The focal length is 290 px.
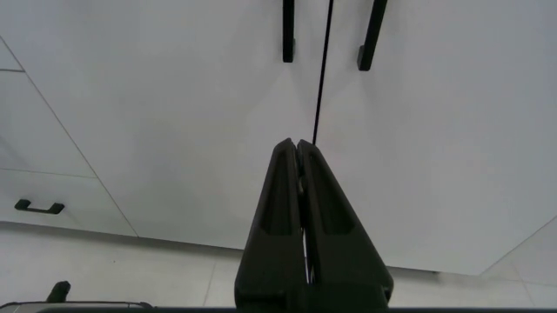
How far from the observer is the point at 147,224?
62.0 centimetres

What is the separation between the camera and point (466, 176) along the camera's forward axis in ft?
1.28

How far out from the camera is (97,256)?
0.73 m

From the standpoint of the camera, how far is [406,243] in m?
0.55

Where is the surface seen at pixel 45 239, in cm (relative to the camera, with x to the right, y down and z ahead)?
(-63.2, 22.8, 76.7)

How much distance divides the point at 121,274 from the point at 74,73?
55.8 centimetres

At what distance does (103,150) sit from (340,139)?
1.201 feet

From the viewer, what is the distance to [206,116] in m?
0.36

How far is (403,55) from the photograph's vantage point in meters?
0.27

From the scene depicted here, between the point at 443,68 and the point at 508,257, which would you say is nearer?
the point at 443,68

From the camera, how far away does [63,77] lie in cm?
34.5

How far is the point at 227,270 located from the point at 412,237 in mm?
438

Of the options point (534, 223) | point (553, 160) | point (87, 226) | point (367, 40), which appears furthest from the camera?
point (87, 226)

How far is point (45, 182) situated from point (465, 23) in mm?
704

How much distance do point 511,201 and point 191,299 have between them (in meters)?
0.66

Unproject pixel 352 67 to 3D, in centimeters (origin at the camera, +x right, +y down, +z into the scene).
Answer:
(7.7, -9.1, 28.8)

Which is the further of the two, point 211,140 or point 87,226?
point 87,226

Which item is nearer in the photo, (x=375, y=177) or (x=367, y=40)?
(x=367, y=40)

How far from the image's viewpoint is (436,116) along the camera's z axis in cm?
32.3

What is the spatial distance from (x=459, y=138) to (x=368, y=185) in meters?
0.14

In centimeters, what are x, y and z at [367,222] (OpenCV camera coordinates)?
(16.1, 11.8, 50.5)

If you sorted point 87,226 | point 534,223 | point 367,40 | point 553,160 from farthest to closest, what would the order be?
point 87,226 > point 534,223 > point 553,160 > point 367,40

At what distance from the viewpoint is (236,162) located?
16.74 inches
